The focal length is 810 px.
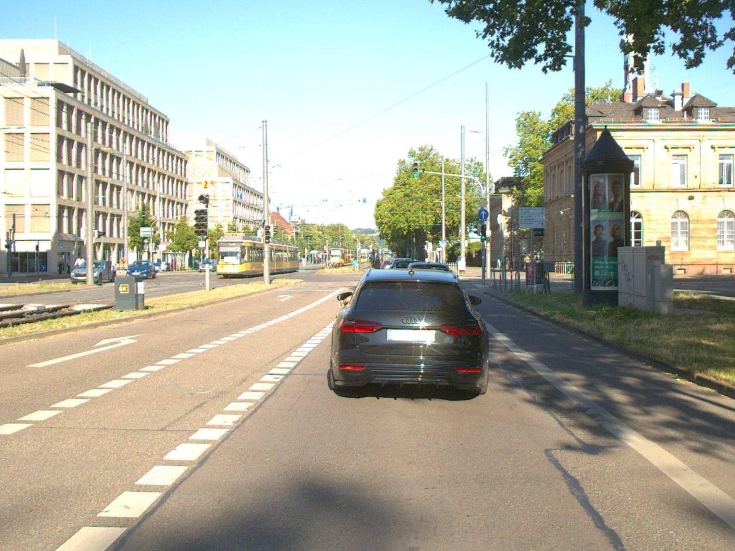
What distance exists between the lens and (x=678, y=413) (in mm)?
8410

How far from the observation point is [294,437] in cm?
713

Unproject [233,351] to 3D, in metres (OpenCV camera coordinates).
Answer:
(-2.21, 1.20, 13.61)

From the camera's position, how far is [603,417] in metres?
8.29

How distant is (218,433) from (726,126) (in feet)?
190

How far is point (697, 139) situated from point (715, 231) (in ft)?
21.3

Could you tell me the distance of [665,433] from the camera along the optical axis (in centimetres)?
748

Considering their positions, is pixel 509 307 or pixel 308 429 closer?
pixel 308 429

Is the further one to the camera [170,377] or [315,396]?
[170,377]

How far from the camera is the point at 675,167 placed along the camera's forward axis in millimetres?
57651

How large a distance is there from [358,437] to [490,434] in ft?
5.89

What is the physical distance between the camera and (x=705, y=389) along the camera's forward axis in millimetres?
10170

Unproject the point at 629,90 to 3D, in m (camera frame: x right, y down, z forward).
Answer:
(21.88, -14.71, 66.66)

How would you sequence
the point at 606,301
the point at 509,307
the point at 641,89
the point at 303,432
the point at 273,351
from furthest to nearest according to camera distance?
the point at 641,89
the point at 509,307
the point at 606,301
the point at 273,351
the point at 303,432

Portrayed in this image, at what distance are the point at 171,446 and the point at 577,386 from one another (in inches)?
219

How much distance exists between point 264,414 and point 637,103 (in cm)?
5813

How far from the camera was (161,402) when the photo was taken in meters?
8.83

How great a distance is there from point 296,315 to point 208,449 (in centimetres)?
1571

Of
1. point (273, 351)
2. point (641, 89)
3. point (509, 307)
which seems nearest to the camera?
point (273, 351)

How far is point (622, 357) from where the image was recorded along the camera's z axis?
13.7 m

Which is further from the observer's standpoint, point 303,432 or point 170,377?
point 170,377

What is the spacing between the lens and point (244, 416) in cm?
822

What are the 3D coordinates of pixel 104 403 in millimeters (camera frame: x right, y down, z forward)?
(-2776, 1284, 8762)
